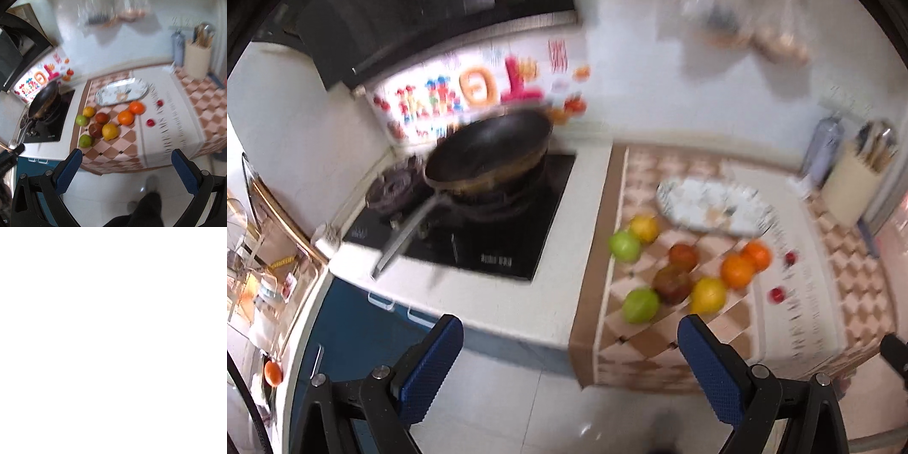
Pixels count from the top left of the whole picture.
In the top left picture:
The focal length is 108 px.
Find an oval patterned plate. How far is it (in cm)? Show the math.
Pixel: (122, 94)
Endpoints: (94, 97), (148, 85)
Size in the image = sqrt((148 - 94)^2 + (97 - 85)^2) = 55 px
True size: about 28.1 cm
Distance from the camera = focal length * true size / size in the image = 108 * 28.1 / 55 = 55.2 cm
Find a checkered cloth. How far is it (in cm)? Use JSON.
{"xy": [110, 150], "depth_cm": 39.6}
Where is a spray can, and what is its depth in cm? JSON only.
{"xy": [178, 47], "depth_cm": 46.6}
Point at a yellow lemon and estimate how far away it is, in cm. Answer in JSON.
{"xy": [110, 132], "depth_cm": 38.8}
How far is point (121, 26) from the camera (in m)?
0.43
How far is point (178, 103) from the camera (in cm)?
43.8
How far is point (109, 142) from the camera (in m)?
0.42
